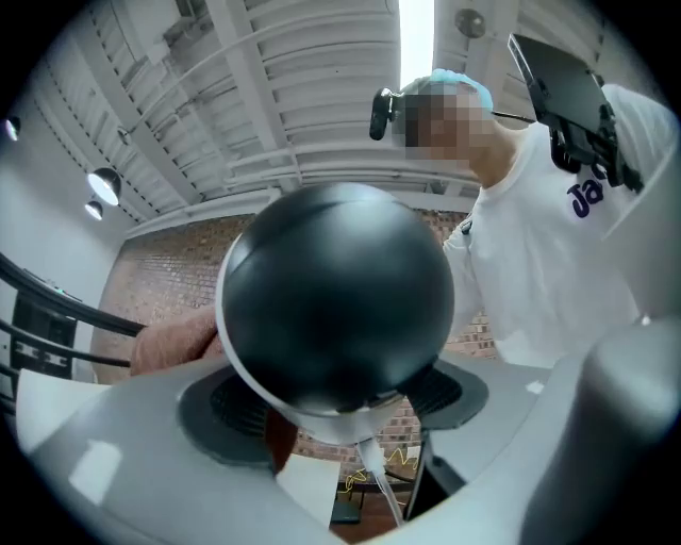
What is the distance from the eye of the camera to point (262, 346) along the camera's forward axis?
74 mm

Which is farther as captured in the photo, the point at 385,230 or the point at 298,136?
the point at 298,136

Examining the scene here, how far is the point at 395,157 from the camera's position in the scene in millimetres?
1549

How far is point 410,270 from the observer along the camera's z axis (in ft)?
0.247

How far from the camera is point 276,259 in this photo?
0.074m

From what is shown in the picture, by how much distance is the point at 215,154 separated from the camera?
5.034ft

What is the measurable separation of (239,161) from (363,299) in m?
1.957

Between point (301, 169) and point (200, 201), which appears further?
point (200, 201)

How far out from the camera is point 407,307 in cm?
7.4

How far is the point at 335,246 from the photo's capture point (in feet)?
0.243

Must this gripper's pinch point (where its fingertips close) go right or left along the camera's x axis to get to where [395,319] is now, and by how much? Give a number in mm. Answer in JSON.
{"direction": "right", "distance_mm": 19}

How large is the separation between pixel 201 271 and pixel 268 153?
142.2cm

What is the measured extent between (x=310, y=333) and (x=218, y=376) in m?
0.075

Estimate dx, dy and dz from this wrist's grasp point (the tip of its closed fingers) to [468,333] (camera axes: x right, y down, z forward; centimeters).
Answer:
(95.6, 43.0, 84.2)

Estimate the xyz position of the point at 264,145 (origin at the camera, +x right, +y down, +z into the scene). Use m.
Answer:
(-0.717, -1.196, 1.250)

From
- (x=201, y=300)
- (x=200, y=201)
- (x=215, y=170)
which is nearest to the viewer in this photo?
(x=201, y=300)

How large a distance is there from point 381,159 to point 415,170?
0.455m

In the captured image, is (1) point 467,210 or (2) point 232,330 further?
(1) point 467,210

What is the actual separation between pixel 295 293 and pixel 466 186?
7.897 feet

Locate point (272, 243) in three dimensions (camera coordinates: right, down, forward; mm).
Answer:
(-32, -13, 76)

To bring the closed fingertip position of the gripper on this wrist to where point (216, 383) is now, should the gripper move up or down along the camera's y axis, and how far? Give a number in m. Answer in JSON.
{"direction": "down", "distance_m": 0.023}

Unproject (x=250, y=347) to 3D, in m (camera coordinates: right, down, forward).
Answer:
(-0.047, 0.042, 0.075)

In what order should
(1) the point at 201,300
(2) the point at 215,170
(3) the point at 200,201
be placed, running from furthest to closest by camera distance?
1. (3) the point at 200,201
2. (2) the point at 215,170
3. (1) the point at 201,300

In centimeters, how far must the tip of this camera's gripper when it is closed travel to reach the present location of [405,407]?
119.5

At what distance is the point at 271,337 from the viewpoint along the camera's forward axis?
7.3cm

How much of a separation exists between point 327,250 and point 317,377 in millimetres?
65

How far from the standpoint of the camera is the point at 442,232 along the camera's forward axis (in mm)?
1335
